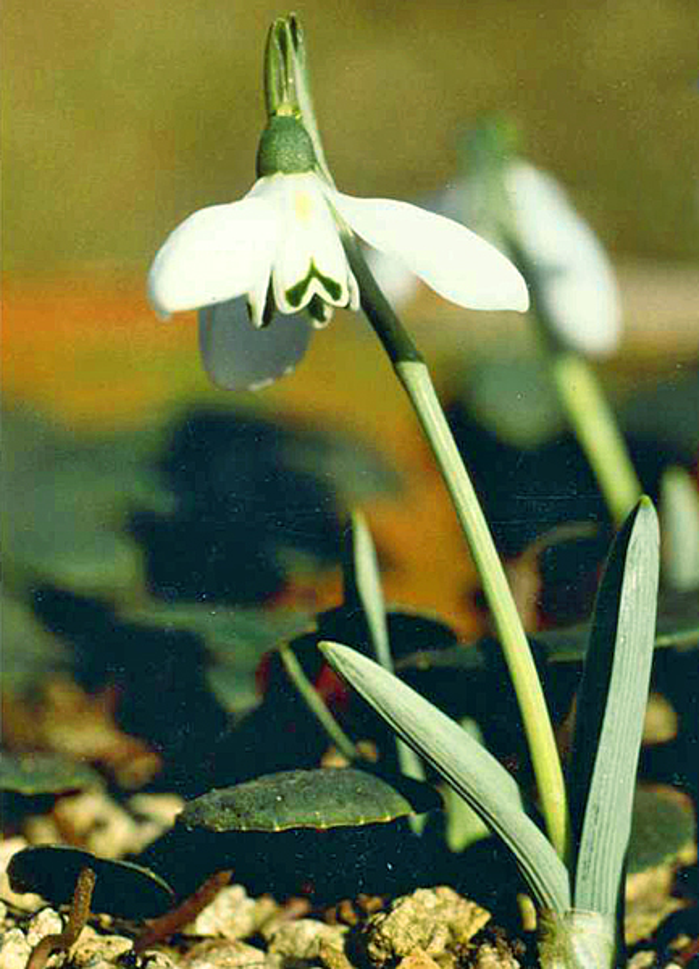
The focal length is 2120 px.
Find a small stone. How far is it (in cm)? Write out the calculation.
Location: (423, 927)
Edges: (357, 942), (488, 913)
Size in the image = √((488 - 357)² + (942 - 913)²) = 134 px
True size ≈ 1.5 cm
Depth = focal length · true size / size in the image = 2120 · 1.5 / 134 = 23.7 cm
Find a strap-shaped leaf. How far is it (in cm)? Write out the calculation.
Location: (614, 711)
Edges: (591, 908), (643, 498)
Size in the image = √((643 - 591)² + (908 - 498)²) = 413 px
True size ≈ 4.4 cm
Depth = focal length · true size / size in the image = 2120 · 4.4 / 413 = 22.6 cm
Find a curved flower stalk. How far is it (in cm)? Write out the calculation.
Location: (323, 280)
Edges: (272, 28), (562, 848)
Size in the image = √((562 - 272)² + (848 - 28)²) = 870 px
True size ≈ 8.8 cm
Depth = focal length · true size / size in the image = 2120 · 8.8 / 870 = 21.4 cm
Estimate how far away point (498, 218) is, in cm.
29.0
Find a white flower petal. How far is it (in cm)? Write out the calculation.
Location: (438, 252)
Edges: (333, 194), (528, 302)
Size in the image = √((528 - 333)² + (302 - 194)²) = 223 px
True size ≈ 2.2 cm
Depth = focal length · true size / size in the image = 2120 · 2.2 / 223 = 20.9 cm
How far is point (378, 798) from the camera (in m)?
0.226
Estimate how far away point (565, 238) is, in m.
0.290
